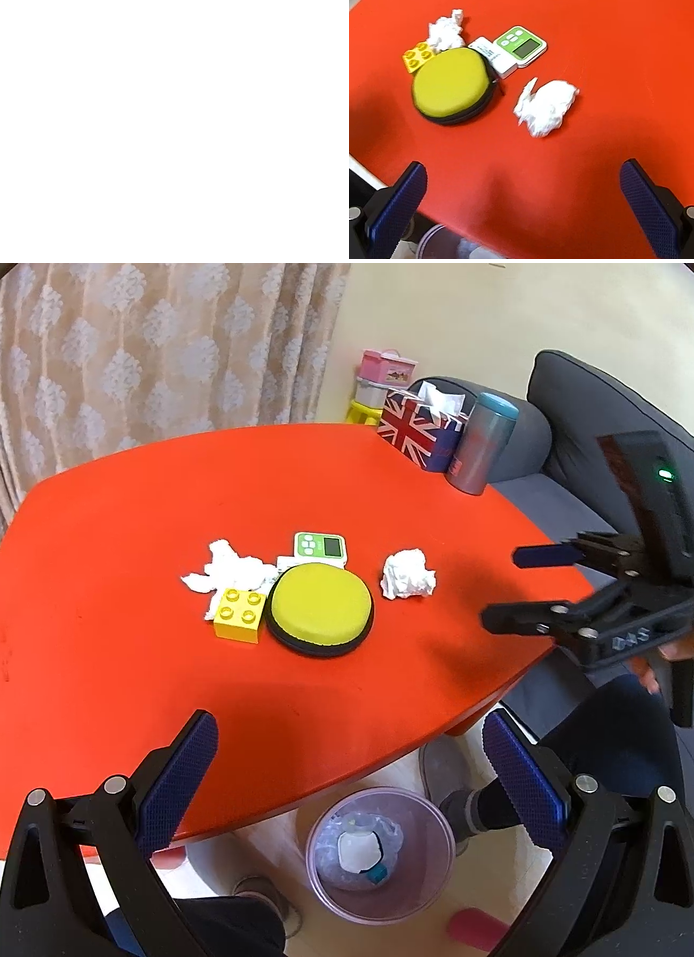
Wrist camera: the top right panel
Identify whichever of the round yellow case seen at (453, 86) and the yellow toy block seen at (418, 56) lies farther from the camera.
The yellow toy block
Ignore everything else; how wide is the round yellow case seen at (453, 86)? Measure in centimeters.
7.6 cm
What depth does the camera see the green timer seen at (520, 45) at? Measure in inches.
9.5 in
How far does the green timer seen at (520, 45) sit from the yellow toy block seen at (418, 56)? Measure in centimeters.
10.9 cm
